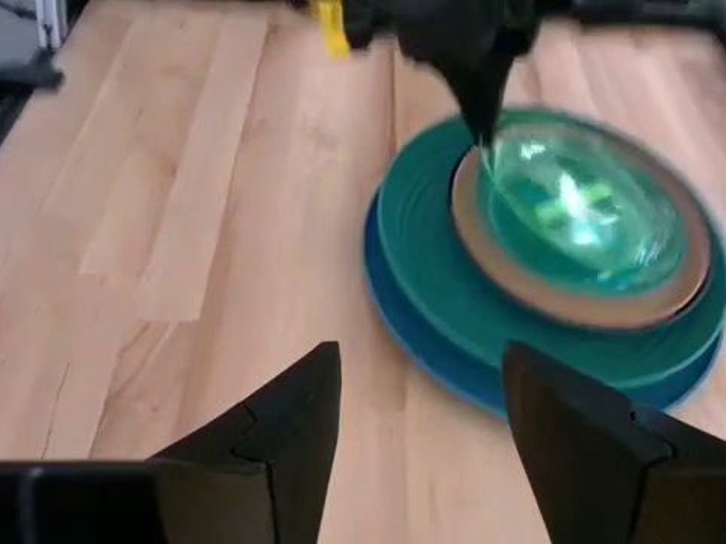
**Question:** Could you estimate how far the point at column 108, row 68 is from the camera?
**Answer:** 472 mm

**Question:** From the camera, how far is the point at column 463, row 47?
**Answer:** 242 mm

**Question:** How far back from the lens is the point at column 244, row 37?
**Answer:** 512 mm

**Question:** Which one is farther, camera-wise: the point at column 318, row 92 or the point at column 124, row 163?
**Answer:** the point at column 318, row 92

